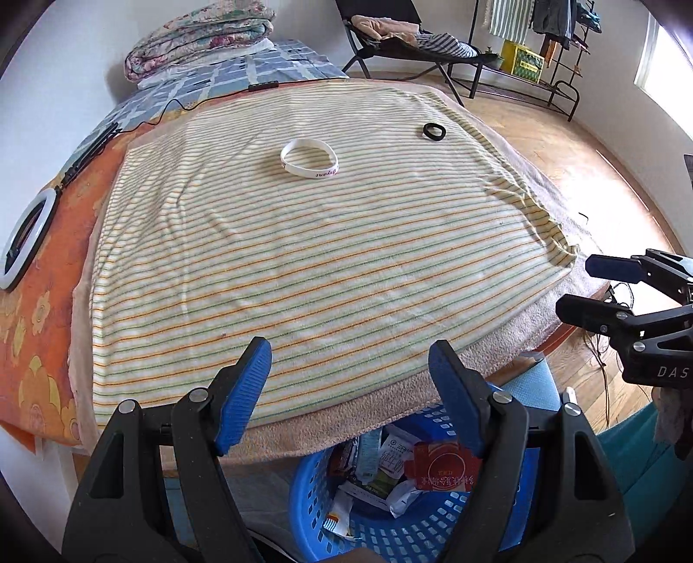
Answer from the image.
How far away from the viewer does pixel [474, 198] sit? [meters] Roughly 0.263 m
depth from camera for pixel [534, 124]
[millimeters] Roughly 1280 mm
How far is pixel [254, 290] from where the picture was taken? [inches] Roughly 7.5 in
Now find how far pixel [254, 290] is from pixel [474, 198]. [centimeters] Roughly 24.2 cm
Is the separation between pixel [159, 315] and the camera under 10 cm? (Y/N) N
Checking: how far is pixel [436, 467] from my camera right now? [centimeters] Roughly 27.6 cm
